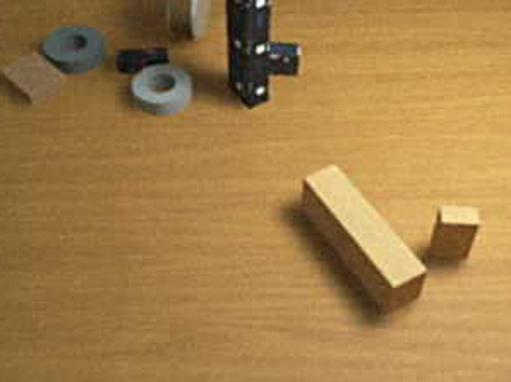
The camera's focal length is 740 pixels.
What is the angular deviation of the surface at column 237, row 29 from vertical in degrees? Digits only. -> 0
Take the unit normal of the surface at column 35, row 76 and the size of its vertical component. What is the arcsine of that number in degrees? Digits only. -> 90
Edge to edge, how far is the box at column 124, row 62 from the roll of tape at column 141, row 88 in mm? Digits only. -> 9
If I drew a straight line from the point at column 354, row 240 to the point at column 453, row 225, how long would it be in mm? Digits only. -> 88
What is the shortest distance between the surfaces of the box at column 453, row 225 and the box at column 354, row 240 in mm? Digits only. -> 37
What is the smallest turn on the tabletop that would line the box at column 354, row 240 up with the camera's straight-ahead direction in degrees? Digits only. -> 30
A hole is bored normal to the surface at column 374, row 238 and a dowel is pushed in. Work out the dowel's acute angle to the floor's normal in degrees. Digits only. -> 0
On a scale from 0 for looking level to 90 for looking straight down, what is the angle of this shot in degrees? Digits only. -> 49
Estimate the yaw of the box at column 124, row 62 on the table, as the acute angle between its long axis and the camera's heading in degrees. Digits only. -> 87
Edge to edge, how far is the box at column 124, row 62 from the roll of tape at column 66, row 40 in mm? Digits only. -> 20
